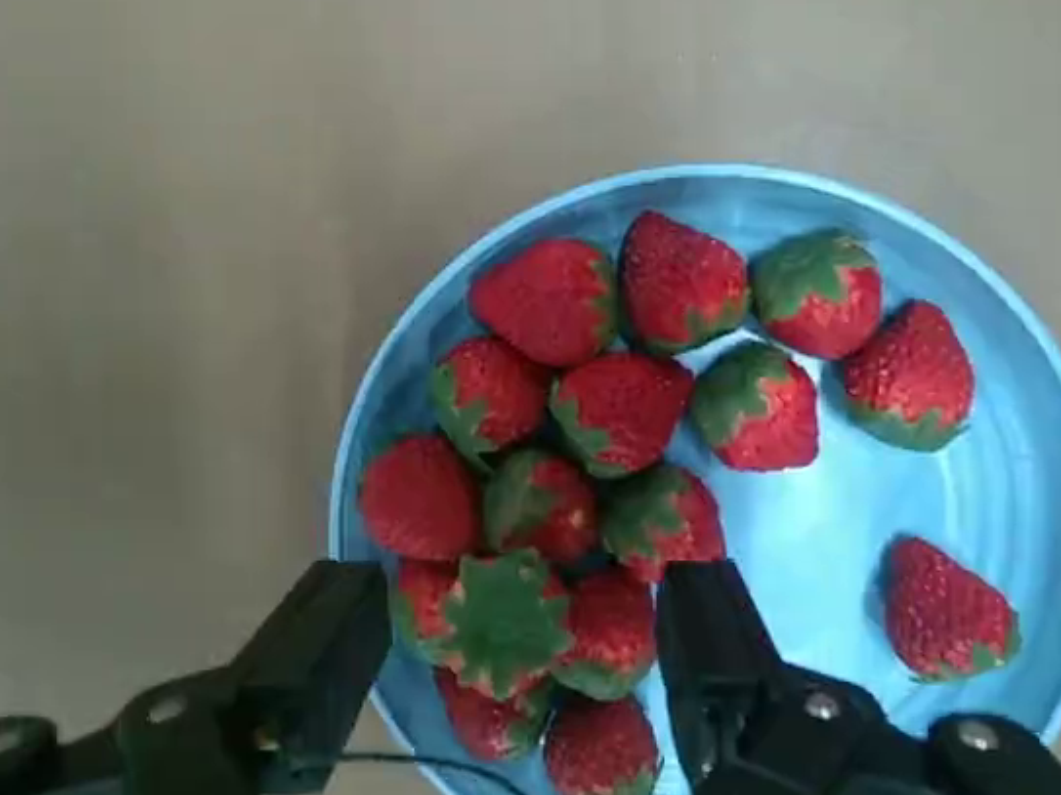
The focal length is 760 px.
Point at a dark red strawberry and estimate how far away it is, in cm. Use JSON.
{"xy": [608, 440], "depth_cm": 18.3}
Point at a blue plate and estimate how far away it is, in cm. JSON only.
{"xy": [1040, 460], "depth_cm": 19.2}
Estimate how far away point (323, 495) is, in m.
0.224
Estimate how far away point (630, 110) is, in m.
0.204
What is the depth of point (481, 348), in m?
0.192
